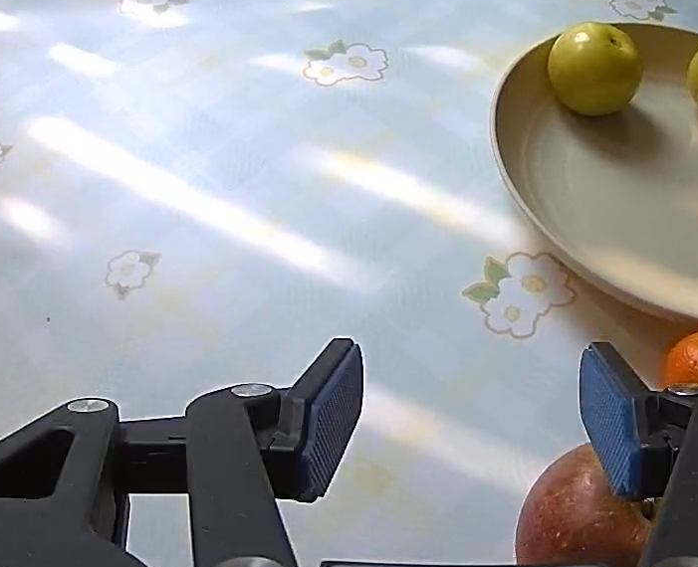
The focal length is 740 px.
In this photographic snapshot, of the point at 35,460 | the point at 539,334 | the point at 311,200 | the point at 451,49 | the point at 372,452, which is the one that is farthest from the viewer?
the point at 451,49

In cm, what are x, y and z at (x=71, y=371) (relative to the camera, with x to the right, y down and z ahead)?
(-11.0, 3.7, 28.0)

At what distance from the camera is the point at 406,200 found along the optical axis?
0.332 m

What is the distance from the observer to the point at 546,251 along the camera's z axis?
0.314 m

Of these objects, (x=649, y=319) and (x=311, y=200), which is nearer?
(x=649, y=319)

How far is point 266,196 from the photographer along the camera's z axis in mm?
334

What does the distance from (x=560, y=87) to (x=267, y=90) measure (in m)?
0.149

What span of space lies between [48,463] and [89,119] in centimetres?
30.6

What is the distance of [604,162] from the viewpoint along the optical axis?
1.114ft

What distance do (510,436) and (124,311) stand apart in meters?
0.159

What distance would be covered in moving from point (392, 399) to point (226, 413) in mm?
177

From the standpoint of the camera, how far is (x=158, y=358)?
28.5 centimetres

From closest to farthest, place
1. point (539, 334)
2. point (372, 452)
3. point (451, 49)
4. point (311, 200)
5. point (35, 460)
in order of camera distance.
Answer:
point (35, 460) < point (372, 452) < point (539, 334) < point (311, 200) < point (451, 49)

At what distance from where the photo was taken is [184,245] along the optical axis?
317mm

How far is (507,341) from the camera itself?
0.289m

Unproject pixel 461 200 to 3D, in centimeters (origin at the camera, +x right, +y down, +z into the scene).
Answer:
(5.0, -3.7, 33.1)

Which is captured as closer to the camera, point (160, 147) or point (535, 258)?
point (535, 258)

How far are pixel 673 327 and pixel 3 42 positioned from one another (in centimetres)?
40.0

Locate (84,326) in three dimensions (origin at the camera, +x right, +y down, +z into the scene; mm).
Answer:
(-109, 20, 292)

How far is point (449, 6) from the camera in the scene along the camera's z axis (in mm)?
423

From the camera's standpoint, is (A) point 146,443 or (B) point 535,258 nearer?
(A) point 146,443

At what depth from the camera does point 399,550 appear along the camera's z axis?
24.2cm

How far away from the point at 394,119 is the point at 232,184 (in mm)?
88
